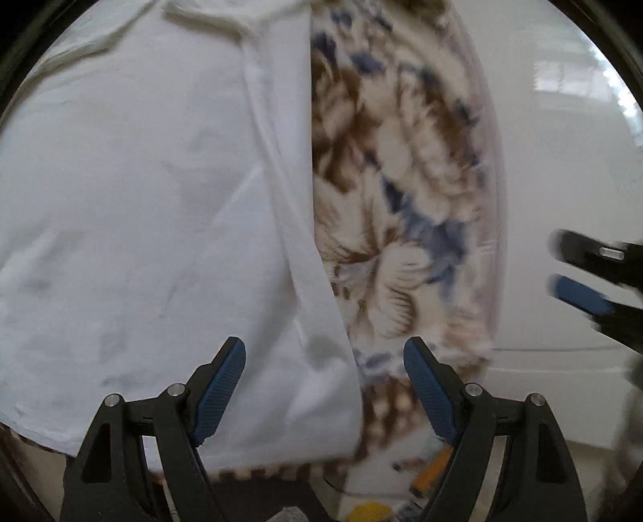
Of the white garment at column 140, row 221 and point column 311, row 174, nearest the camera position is the white garment at column 140, row 221.
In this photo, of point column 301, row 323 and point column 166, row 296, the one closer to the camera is point column 166, row 296.
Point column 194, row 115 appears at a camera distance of 23.7 cm.
